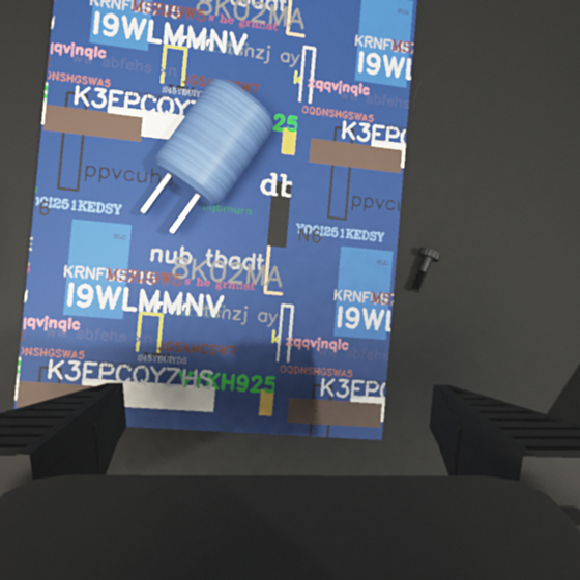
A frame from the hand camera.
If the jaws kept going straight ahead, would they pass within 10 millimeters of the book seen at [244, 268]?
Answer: No
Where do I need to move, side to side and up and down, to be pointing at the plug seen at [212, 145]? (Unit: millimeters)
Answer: left 24, then up 72
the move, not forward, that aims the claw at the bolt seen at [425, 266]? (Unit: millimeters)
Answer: right 63, then up 21
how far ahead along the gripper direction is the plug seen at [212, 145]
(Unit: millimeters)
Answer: 59
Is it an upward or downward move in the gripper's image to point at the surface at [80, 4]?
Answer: up
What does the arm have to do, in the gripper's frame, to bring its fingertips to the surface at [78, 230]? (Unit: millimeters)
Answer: left 79, then up 40, then forward 68
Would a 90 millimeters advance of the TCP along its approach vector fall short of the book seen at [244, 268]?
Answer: No
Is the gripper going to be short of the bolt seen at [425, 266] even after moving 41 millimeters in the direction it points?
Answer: Yes
